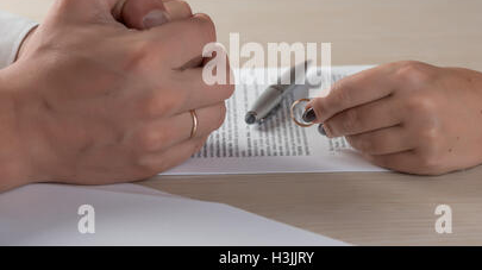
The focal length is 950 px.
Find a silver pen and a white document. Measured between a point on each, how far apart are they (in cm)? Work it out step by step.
Silver pen: pixel (276, 93), depth ≈ 85.7 cm
White document: pixel (271, 142), depth ≈ 80.8 cm
Gap in the image plane ≈ 4.1 cm
Depth gap = 85.7 − 80.8 = 4.9 cm
Straight-line distance = √(gap in the image plane² + depth gap²) = √(4.1² + 4.9²) = 6.4 cm
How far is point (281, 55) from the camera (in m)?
0.980
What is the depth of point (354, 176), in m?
0.765
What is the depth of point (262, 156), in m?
0.788
